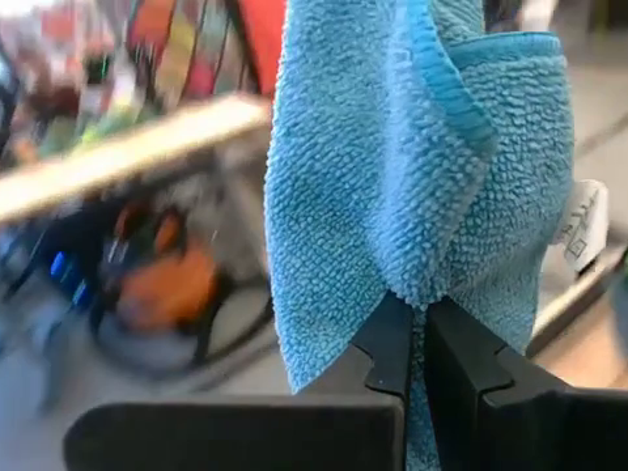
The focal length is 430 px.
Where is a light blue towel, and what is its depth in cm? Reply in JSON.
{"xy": [418, 183], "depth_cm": 9.2}
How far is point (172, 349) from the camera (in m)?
2.041
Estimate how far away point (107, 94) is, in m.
1.979
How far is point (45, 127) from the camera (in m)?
1.885
